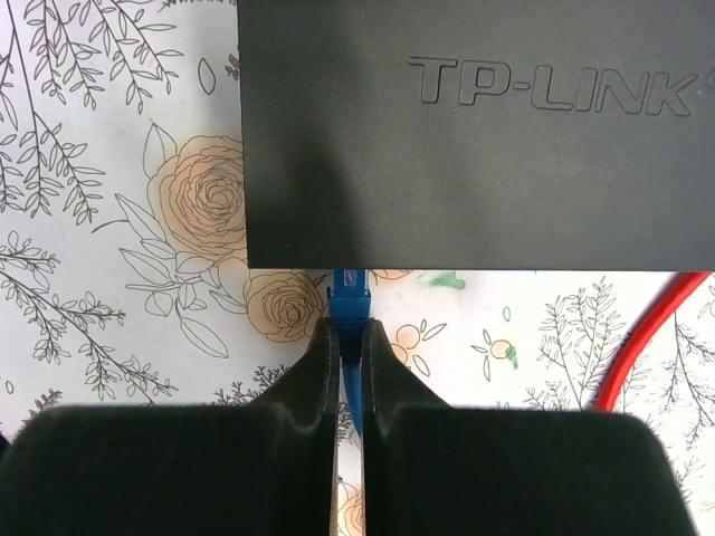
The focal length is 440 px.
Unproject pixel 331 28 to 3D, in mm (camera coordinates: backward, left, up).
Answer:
(-102, 6, 57)

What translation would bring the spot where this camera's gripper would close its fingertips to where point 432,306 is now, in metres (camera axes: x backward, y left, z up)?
(-0.007, -0.028, 0.007)

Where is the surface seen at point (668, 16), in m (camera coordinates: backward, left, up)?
(-0.104, -0.074, 0.061)

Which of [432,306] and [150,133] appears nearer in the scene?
[150,133]

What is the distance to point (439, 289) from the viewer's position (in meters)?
0.154

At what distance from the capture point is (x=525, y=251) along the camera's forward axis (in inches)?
4.82

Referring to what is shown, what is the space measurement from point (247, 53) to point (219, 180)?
43mm

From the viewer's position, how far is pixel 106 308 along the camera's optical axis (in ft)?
0.475

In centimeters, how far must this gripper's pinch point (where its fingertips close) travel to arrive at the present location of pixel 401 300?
2.0

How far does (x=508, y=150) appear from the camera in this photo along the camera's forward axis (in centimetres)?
11.3

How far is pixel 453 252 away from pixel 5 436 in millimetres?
171

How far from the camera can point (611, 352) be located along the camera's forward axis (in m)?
0.170

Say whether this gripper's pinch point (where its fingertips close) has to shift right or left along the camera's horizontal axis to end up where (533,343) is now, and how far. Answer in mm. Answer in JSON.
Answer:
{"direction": "right", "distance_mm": 68}

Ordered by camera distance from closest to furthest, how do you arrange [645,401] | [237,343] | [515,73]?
[515,73], [237,343], [645,401]

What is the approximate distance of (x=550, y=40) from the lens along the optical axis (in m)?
0.105

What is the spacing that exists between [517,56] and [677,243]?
72 mm

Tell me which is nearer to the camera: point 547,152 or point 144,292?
point 547,152

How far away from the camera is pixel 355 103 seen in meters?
0.107

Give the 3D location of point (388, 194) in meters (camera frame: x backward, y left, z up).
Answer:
(-0.115, -0.008, 0.020)

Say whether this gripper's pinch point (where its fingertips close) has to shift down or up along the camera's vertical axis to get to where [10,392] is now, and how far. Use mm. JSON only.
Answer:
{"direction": "down", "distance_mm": 23}

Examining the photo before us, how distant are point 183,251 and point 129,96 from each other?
4.8 centimetres

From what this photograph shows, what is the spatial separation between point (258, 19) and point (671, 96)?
104 mm

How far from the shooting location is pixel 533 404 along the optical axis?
175 mm

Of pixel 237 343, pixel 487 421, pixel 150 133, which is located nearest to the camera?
pixel 487 421

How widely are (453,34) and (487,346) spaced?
4.21 inches

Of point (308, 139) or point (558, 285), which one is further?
point (558, 285)

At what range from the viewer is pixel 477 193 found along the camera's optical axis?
11.6 cm
